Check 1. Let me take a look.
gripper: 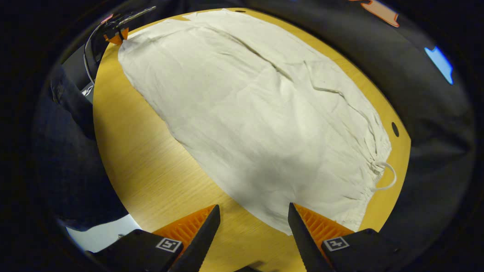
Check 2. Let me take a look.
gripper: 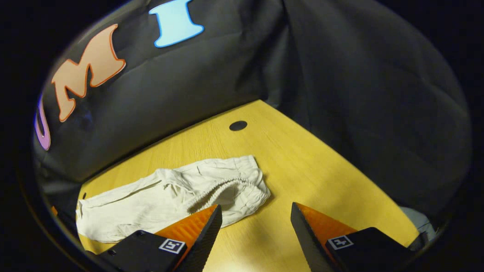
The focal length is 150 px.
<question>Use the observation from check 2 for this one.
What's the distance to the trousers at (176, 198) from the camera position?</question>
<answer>9.3 inches.</answer>
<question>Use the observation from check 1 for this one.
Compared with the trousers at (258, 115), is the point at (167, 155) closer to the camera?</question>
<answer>Yes.</answer>
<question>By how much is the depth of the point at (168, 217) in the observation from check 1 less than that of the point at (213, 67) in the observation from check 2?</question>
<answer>10.6 inches.</answer>
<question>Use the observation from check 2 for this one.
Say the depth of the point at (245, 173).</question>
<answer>10.1 inches.</answer>
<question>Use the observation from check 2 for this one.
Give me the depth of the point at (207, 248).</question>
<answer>3.1 inches.</answer>
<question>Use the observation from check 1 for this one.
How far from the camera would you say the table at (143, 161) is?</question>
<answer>6.1 inches.</answer>
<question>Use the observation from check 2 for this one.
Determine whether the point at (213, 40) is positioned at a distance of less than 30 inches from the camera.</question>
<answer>Yes.</answer>
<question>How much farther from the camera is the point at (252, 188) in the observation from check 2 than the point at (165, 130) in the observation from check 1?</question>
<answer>1.7 inches.</answer>
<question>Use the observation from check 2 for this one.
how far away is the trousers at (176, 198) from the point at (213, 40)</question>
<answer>18.7 inches.</answer>
